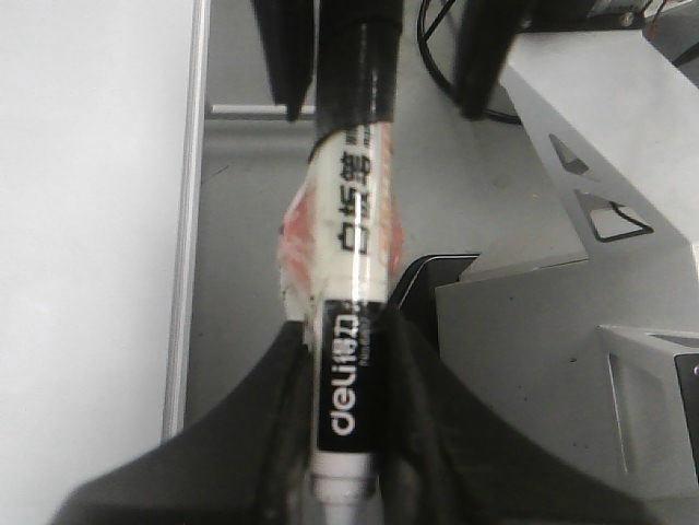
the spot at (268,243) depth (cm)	113.7
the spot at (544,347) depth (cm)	59.9
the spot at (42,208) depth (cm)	31.5
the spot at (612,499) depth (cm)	6.2
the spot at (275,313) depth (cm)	109.4
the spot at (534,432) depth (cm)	61.2
